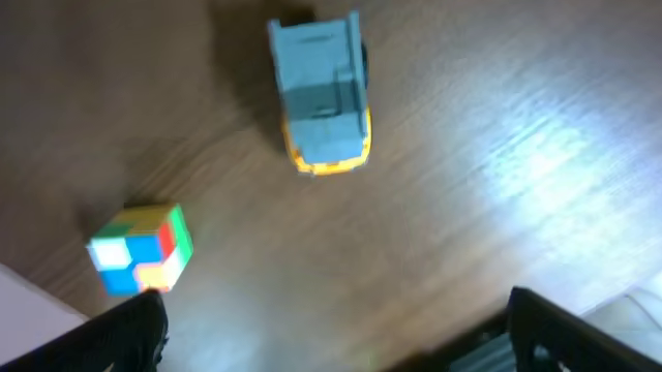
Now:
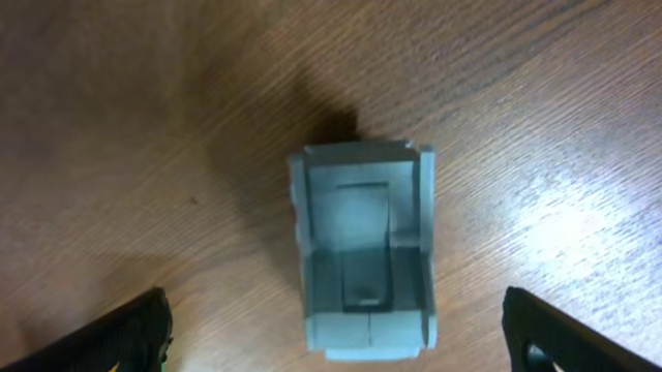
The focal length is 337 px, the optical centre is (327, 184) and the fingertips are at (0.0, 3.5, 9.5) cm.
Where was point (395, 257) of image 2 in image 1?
[342, 88]
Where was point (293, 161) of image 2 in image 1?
[270, 21]
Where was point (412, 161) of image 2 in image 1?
[344, 21]
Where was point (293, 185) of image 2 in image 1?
[272, 40]
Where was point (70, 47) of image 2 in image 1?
out of view
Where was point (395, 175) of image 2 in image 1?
[335, 30]
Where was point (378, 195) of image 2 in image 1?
[326, 45]
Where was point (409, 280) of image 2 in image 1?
[350, 99]
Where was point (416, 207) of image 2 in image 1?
[351, 51]
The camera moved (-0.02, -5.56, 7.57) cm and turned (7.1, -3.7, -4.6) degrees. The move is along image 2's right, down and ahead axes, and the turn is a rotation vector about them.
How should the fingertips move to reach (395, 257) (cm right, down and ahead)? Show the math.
In image 1: (342, 88)
Lens distortion: small
Without the rotation = (342, 88) rotated by (-7.1, 3.7, 4.6) degrees = (369, 134)
Shift in y = 134 - 257 = -123 px
Pixels from centre = 134 - 184 = -50 px
Depth = (focal length × move down - pixels from centre × move ahead) / shift = (337 × (-5.56) - (-50) × 7.57) / (-123) = (-1873.72 - (-378.5)) / (-123) = -1495.22 / (-123) = 12.2 cm
Right of the camera = (x - centre x) × depth / focal length = (395 - 327) × 12.2 / 337 = 2.5 cm
Down from the camera = (y - centre y) × depth / focal length = (257 - 184) × 12.2 / 337 = 2.6 cm
From the fingertips = (right, down, depth) - fingertips = (2.5, 2.6, 12.2) - (0.0, 3.5, 9.5) = (2.5, -0.9, 2.7) cm
Would the fingertips close on that exact spot? no
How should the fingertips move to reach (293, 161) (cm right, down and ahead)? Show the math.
In image 1: (270, 21)
Lens distortion: small
Without the rotation = (270, 21) rotated by (-7.1, 3.7, 4.6) degrees = (305, 68)
Shift in y = 68 - 161 = -93 px
Pixels from centre = 68 - 184 = -116 px
Depth = (focal length × move down - pixels from centre × move ahead) / shift = (337 × (-5.56) - (-116) × 7.57) / (-93) = (-1873.72 - (-878.12)) / (-93) = -995.6 / (-93) = 10.7 cm
Right of the camera = (x - centre x) × depth / focal length = (293 - 327) × 10.7 / 337 = -1.1 cm
Down from the camera = (y - centre y) × depth / focal length = (161 - 184) × 10.7 / 337 = -0.7 cm
From the fingertips = (right, down, depth) - fingertips = (-1.1, -0.7, 10.7) - (0.0, 3.5, 9.5) = (-1.1, -4.2, 1.2) cm
Would the fingertips close on that exact spot? no
